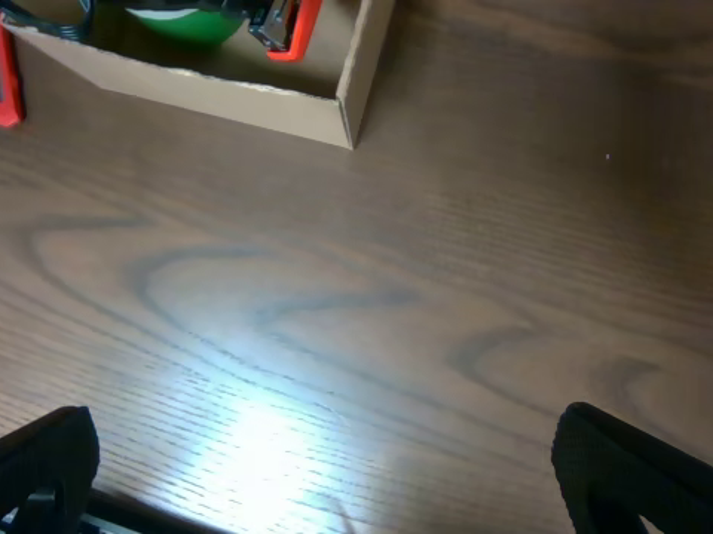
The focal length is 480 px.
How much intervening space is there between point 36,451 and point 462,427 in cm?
29.0

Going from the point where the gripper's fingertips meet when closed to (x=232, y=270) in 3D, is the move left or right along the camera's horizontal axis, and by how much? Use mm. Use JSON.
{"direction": "left", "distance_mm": 80}

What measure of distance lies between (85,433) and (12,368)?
0.324 meters

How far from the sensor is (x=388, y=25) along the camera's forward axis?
1.071 ft

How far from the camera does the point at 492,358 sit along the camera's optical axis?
0.325 m

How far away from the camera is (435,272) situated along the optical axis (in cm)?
32.6

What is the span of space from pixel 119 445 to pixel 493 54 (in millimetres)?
376

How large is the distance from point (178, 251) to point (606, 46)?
0.317m

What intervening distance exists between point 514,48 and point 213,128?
0.211 m

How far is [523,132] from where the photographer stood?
12.77 inches

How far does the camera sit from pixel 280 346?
0.330 metres

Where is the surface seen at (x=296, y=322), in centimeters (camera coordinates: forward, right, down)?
(33.0, -4.2, 3.8)

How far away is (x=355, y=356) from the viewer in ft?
1.076

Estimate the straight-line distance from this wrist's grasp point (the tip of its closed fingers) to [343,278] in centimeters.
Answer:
23.6

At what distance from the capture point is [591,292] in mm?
322

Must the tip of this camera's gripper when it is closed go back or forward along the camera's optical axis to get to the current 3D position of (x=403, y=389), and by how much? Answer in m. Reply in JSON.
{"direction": "forward", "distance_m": 0.232}

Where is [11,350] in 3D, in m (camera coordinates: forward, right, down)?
(0.337, -0.256, 0.062)

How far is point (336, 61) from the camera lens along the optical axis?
328mm

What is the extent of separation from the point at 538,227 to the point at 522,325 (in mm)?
65

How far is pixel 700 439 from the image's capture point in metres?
0.319

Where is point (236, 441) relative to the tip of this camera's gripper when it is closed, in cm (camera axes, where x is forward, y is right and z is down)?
(23.6, -7.7, 8.7)

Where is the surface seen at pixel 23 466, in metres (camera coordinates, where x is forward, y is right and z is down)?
(0.069, -0.051, 0.030)
